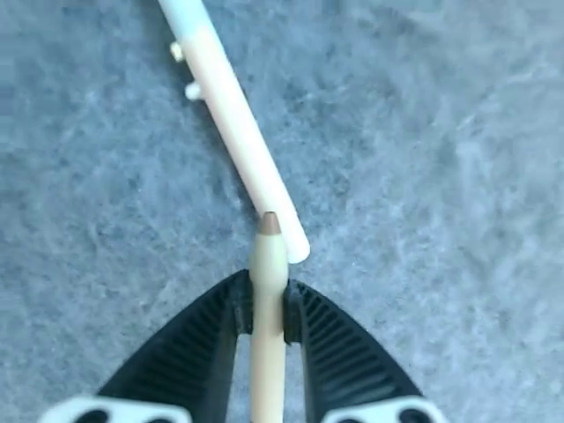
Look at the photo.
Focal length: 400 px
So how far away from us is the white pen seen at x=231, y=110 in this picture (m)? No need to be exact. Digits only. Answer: 0.13
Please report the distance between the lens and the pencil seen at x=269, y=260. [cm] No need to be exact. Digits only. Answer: 12
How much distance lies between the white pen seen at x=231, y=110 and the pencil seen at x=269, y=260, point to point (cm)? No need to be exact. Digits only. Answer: 5
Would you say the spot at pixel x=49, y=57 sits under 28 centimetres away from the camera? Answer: Yes.
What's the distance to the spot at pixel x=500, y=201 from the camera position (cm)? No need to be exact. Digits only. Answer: 15
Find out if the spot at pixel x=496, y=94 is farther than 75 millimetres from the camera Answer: Yes.
